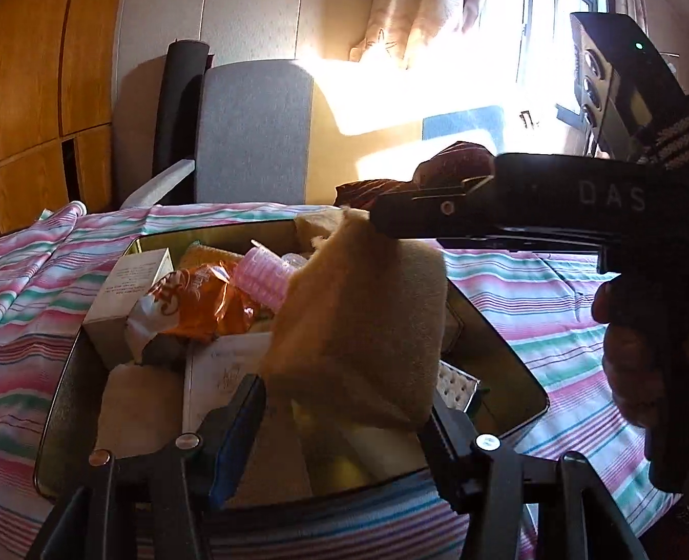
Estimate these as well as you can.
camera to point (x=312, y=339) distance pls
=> Roughly 101 mm.
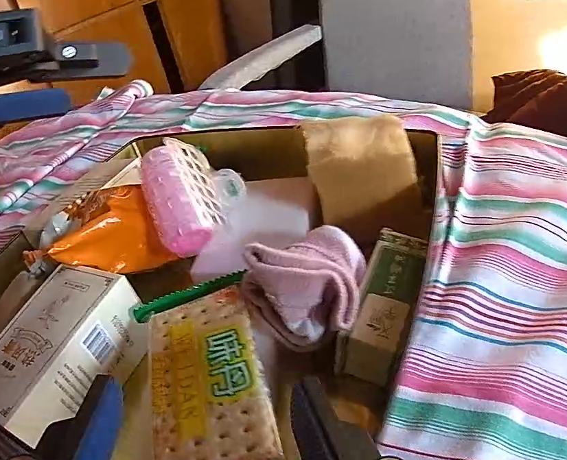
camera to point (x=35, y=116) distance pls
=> Roughly 209 mm.
